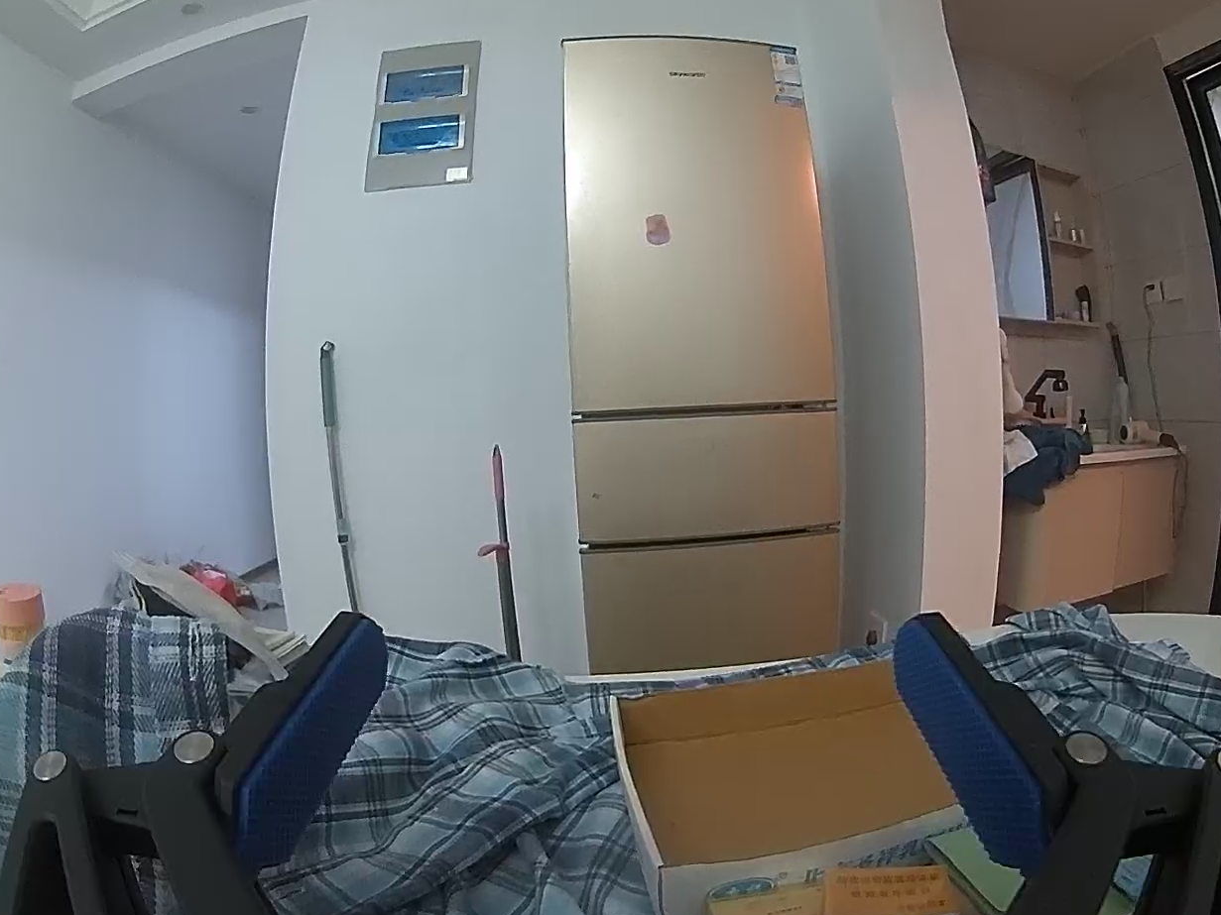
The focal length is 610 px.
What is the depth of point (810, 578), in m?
1.175
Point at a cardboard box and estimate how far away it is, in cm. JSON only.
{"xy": [761, 783], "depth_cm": 32.6}
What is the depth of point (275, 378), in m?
1.556
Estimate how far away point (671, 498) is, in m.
1.151
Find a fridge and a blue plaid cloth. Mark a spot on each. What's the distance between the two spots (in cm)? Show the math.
Fridge: at (700, 299), depth ≈ 114.4 cm
Blue plaid cloth: at (463, 890), depth ≈ 21.5 cm
Difference across the image ≈ 51.2 cm
Depth difference = 114.4 - 21.5 = 92.9 cm
Straight-line distance = √(difference across the image² + depth difference²) = √(51.2² + 92.9²) = 106.1 cm
